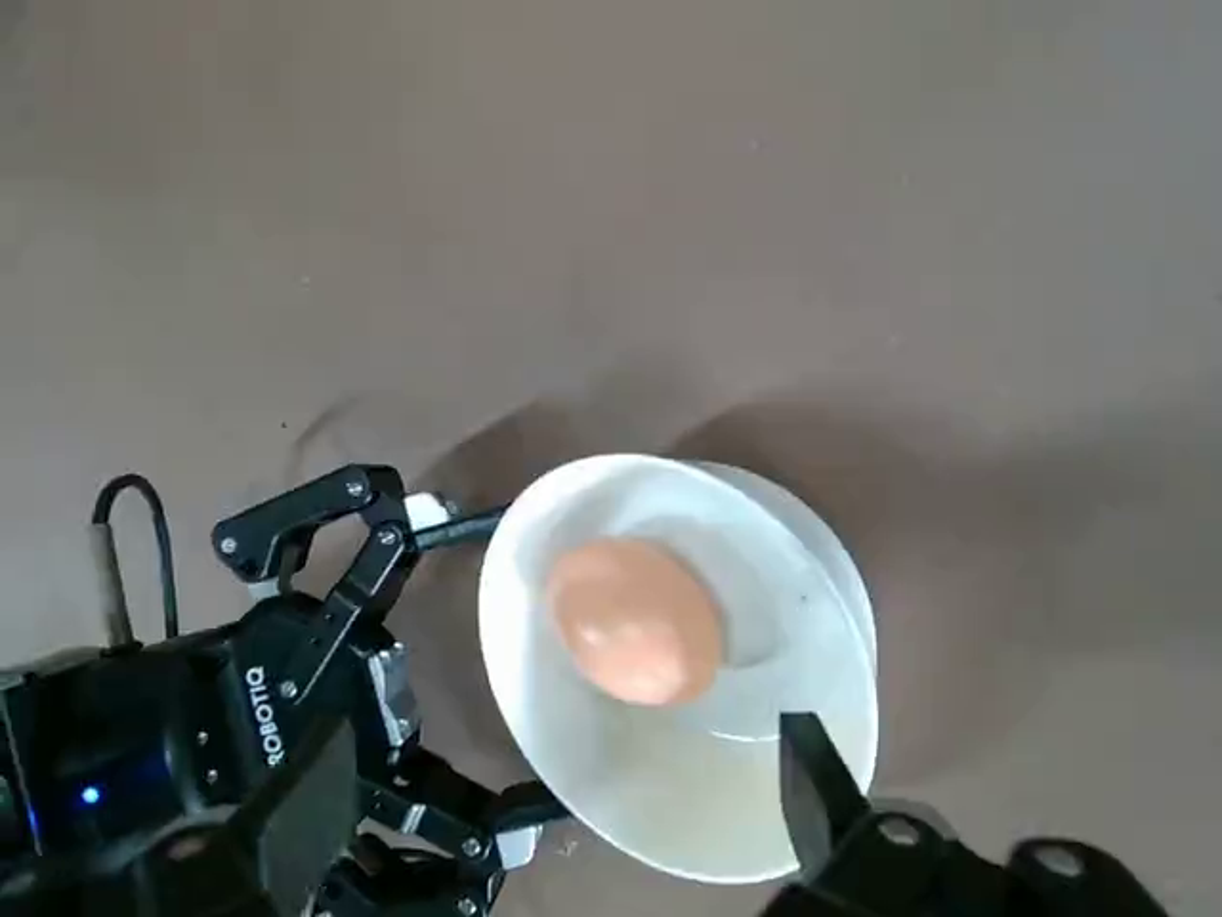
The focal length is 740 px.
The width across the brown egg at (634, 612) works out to 4.3 centimetres.
